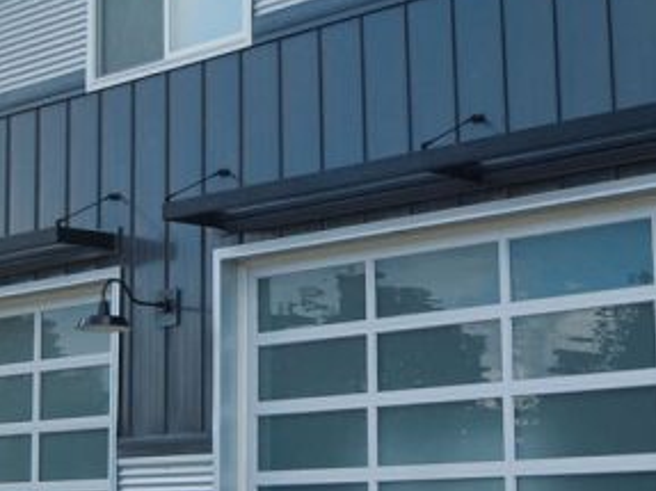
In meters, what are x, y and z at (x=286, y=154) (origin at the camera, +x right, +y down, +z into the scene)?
(-0.27, -0.61, 11.56)

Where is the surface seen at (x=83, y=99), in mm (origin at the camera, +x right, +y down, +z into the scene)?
(-1871, -1117, 13270)

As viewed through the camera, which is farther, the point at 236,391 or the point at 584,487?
the point at 236,391

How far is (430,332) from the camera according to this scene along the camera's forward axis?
10.7 m

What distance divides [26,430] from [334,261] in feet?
11.2

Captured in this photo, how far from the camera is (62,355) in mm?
13233

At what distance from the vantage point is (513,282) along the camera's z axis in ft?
33.9

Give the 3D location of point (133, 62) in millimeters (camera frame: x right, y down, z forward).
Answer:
(-1463, -1375, 13048)

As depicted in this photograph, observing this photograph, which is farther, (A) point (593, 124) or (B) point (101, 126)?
(B) point (101, 126)

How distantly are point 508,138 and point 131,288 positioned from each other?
3.82 m

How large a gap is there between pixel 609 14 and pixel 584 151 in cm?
86

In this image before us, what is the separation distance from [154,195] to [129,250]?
17.7 inches

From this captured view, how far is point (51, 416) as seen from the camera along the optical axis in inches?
521

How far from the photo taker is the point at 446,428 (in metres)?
10.6

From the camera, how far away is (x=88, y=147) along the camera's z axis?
13.1 m

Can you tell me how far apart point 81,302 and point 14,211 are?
1.11 metres

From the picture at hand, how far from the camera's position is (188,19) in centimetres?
1268

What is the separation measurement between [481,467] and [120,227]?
367 centimetres

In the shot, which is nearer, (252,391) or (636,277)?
(636,277)

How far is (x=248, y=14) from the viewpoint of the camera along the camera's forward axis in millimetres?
12089

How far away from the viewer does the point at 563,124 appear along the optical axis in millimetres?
9486
